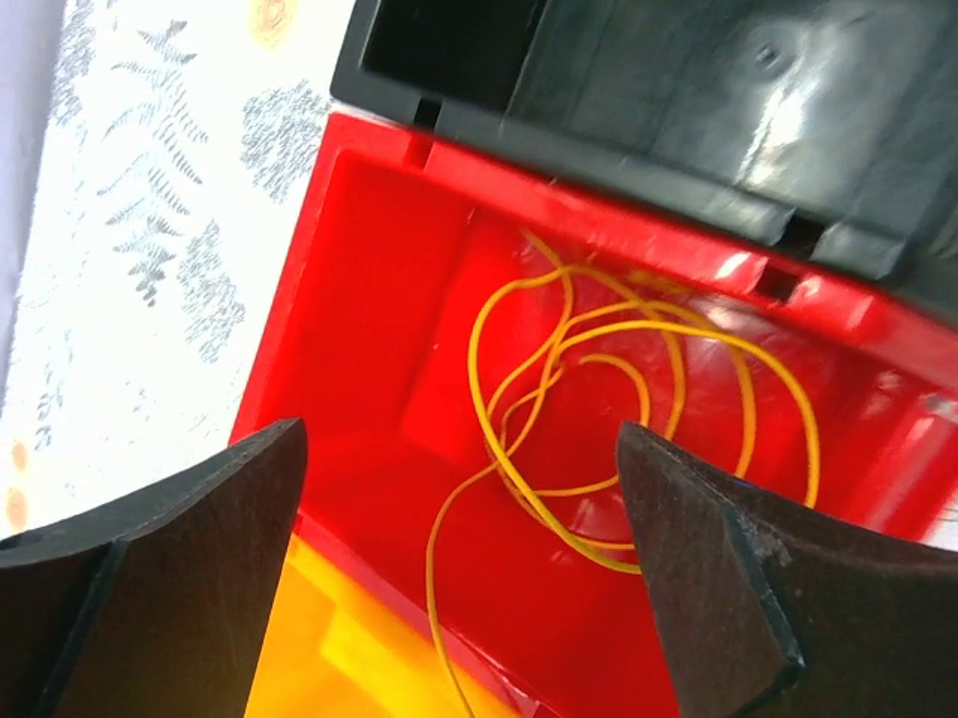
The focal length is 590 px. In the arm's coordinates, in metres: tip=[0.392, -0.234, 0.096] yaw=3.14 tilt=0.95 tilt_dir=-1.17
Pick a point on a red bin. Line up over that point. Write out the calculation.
Red bin: pixel (374, 299)
Where the gripper would land: (560, 409)
Offset right in the picture ~ -0.051 m
Offset up in the picture ~ 0.039 m
Picture right, in the arm's axes = (cos(yaw), sin(yaw)) = (cos(3.14), sin(3.14)) = (-1.000, 0.002)
Picture up, in the arm's axes = (-sin(yaw), cos(yaw)) = (-0.002, -1.000)
Move = offset right * picture right + offset up * picture up = -0.051 * (-1.000, 0.002) + 0.039 * (-0.002, -1.000) = (0.051, -0.039) m
Goal = tip + move = (0.392, -0.234) + (0.051, -0.039) = (0.443, -0.273) m
Length of the move = sqrt(0.051**2 + (-0.039)**2) = 0.064 m
Lined up before the move (within 0.02 m)? 0.064 >= 0.02, so no
